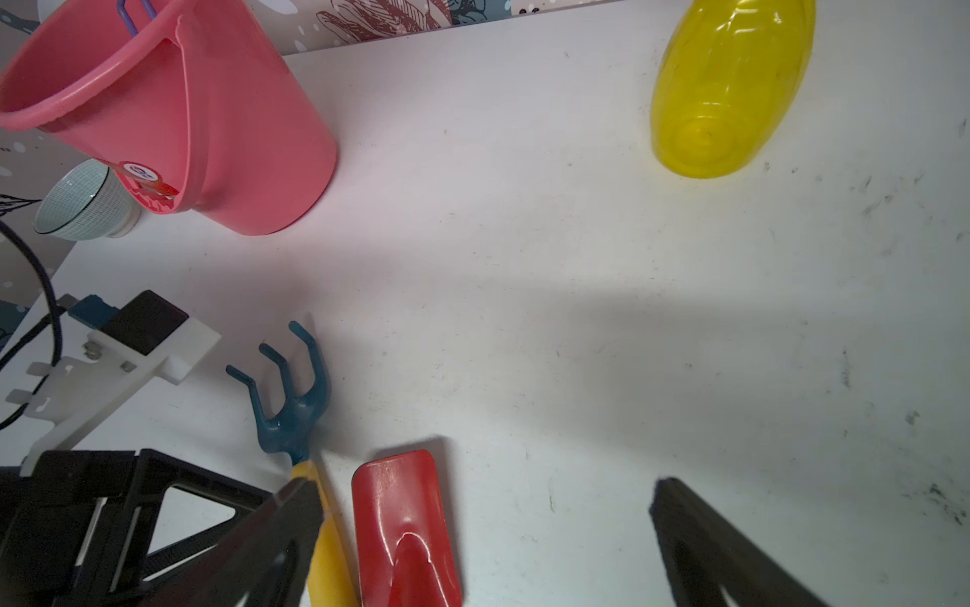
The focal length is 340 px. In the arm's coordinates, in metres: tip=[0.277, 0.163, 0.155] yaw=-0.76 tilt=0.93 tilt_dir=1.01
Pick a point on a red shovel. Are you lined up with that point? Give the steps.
Red shovel: pixel (409, 576)
Spot straight below the gripper: (544, 483)
Offset right in the image ≈ -0.089 m
Offset up in the image ≈ -0.051 m
Image right, in the arm's axes = (cos(yaw), sin(yaw)) = (cos(-0.76), sin(-0.76)) = (0.725, -0.689)
Image up, in the arm's axes = (-sin(yaw), cos(yaw)) = (0.689, 0.725)
Move = offset right × image right + offset up × image up = -0.089 × (0.725, -0.689) + (-0.051) × (0.689, 0.725) = (-0.100, 0.024) m
Goal = tip + move = (0.277, 0.163) + (-0.100, 0.024) = (0.177, 0.187) m
Distance to move = √((-0.100)² + 0.024²) = 0.103 m
Lined up (within 0.02 m)? 0.103 ≥ 0.02, so no
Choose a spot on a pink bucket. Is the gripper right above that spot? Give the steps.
Pink bucket: pixel (183, 102)
Spot straight below the gripper: (544, 483)
Offset right in the image ≈ -0.233 m
Offset up in the image ≈ 0.230 m
Image right, in the arm's axes = (cos(yaw), sin(yaw)) = (cos(-0.76), sin(-0.76)) = (0.725, -0.689)
Image up, in the arm's axes = (-sin(yaw), cos(yaw)) = (0.689, 0.725)
Move = offset right × image right + offset up × image up = -0.233 × (0.725, -0.689) + 0.230 × (0.689, 0.725) = (-0.010, 0.327) m
Goal = tip + move = (0.277, 0.163) + (-0.010, 0.327) = (0.267, 0.490) m
Distance to move = √((-0.010)² + 0.327²) = 0.327 m
Lined up (within 0.02 m)? 0.327 ≥ 0.02, so no
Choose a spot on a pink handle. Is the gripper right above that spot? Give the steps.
Pink handle: pixel (187, 39)
Spot straight below the gripper: (544, 483)
Offset right in the image ≈ -0.206 m
Offset up in the image ≈ 0.247 m
Image right, in the arm's axes = (cos(yaw), sin(yaw)) = (cos(-0.76), sin(-0.76)) = (0.725, -0.689)
Image up, in the arm's axes = (-sin(yaw), cos(yaw)) = (0.689, 0.725)
Move = offset right × image right + offset up × image up = -0.206 × (0.725, -0.689) + 0.247 × (0.689, 0.725) = (0.021, 0.321) m
Goal = tip + move = (0.277, 0.163) + (0.021, 0.321) = (0.298, 0.484) m
Distance to move = √(0.021² + 0.321²) = 0.322 m
Lined up (within 0.02 m)? 0.322 ≥ 0.02, so no
